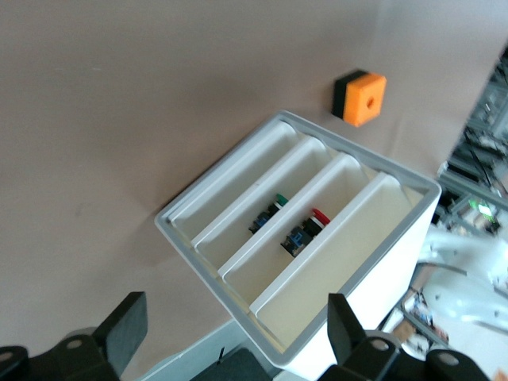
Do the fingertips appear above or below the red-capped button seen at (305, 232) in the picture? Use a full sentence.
In the picture, the fingertips are below the red-capped button seen at (305, 232).
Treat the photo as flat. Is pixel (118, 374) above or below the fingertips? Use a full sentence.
In the photo, pixel (118, 374) is below the fingertips.
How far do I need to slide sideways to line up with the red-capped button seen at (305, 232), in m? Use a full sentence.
The left-right offset of the red-capped button seen at (305, 232) with respect to the end effector is 0.083 meters right.
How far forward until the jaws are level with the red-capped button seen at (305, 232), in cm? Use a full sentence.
Measured along the approach axis, the fingertips are short of the red-capped button seen at (305, 232) by 29.1 centimeters.
